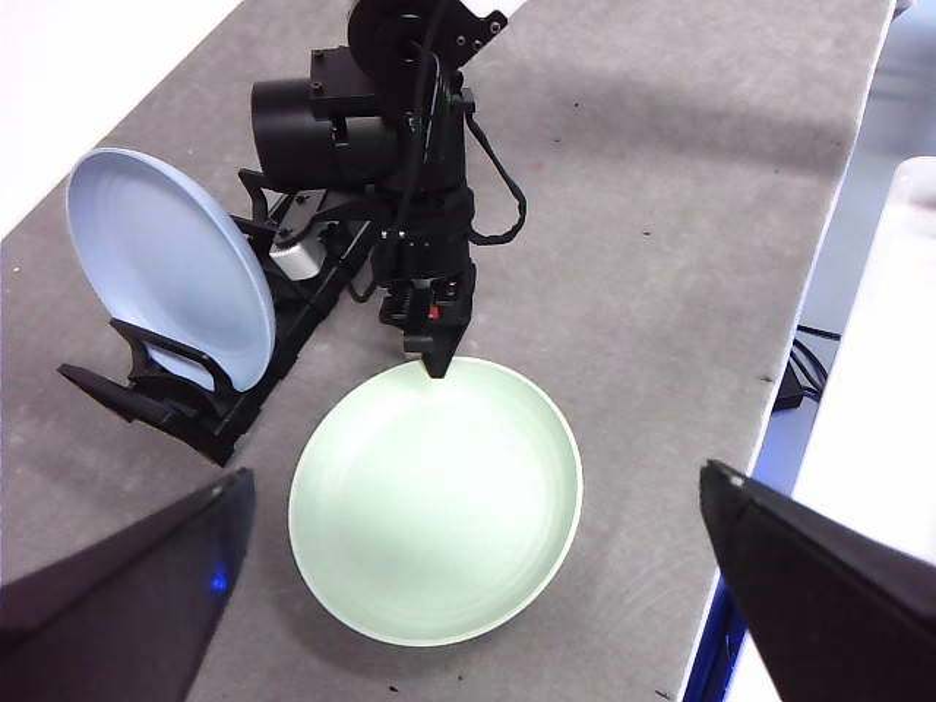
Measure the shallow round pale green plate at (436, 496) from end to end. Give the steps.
Actual size ~ 20.0 cm
Endpoints: (290, 502), (579, 502)
Size in the image = 579 - 290 = 289 px
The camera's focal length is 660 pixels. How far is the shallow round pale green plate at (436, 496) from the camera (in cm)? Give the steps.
Depth = focal length * actual size / size in the image = 660 * 20.0 / 289 = 45.7 cm
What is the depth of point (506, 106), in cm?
67.7
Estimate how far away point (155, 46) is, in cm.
80.5
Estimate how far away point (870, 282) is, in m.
0.49
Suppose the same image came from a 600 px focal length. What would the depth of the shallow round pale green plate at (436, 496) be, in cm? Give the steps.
Depth = focal length * actual size / size in the image = 600 * 20.0 / 289 = 41.5 cm
